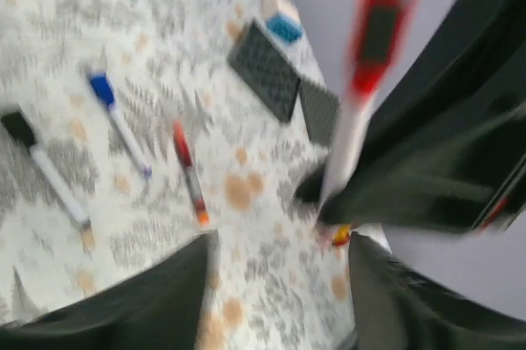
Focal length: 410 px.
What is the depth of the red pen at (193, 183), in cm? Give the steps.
Physical span ≈ 11.6 cm
Opposite edges: (174, 121), (206, 224)
Apparent span = √((206 − 174)² + (224 − 121)²) = 108 px
Depth = focal length × physical span / apparent span = 410 × 11.6 / 108 = 44.0 cm
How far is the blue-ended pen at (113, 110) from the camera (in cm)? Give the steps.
Physical span ≈ 10.6 cm
Opposite edges: (94, 72), (146, 177)
Apparent span = √((146 − 94)² + (177 − 72)²) = 117 px
Depth = focal length × physical span / apparent span = 410 × 10.6 / 117 = 37.1 cm
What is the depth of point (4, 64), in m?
0.32
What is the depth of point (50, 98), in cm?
33.9
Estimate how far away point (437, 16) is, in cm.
73.2
